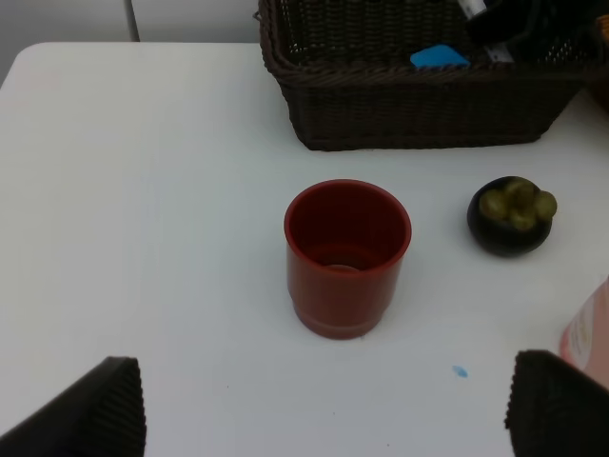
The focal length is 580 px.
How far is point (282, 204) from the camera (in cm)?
49.0
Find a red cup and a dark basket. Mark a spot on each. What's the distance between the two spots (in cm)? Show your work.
Red cup: at (347, 228), depth ≈ 42.0 cm
Dark basket: at (337, 54), depth ≈ 61.6 cm
Difference in the image plane ≈ 18.4 cm
Depth difference = 61.6 - 42.0 = 19.6 cm
Distance = sqrt(difference in the image plane^2 + depth difference^2) = sqrt(18.4^2 + 19.6^2) = 26.9 cm
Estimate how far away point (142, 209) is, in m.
0.479
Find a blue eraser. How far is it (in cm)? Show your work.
Pixel: (441, 54)
Edge pixels: (411, 56), (459, 54)
Size in pixels = sqrt((459 - 411)^2 + (56 - 54)^2) = 48 px
Physical size ≈ 4.7 cm
Depth = focal length * physical size / size in pixels = 580 * 4.7 / 48 = 56.8 cm
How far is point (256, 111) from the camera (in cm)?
56.6
